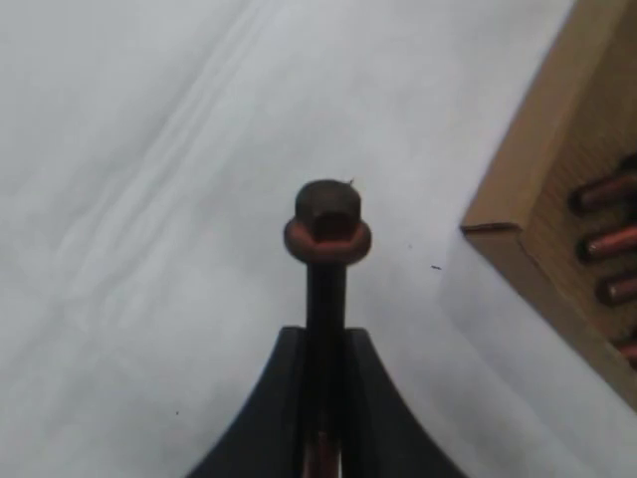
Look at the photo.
- How far away does point x=36, y=276 sit from the point where this was shot? Give it in cm.
- The z-distance from the camera to point x=36, y=276 is 18.8 centimeters.
- What is the distance between the camera and the bolt seen at x=327, y=224? Give it in cm.
- The estimated depth of the bolt seen at x=327, y=224 from the camera is 9.4 centimeters.
- Depth reading at point x=213, y=341? Give it in cm.
- Relative to the camera, point x=213, y=341 sits at a depth of 19.4 centimeters.
- Next, the distance between point x=93, y=312 and the bolt seen at x=327, y=224. Give it in cm.
- The estimated distance from the bolt seen at x=327, y=224 to point x=93, y=312 is 13.5 centimeters.
- From where this photo was taken, how far away is point x=93, y=312? Give it in cm.
- Relative to the camera, point x=93, y=312 sits at a depth of 19.0 centimeters.
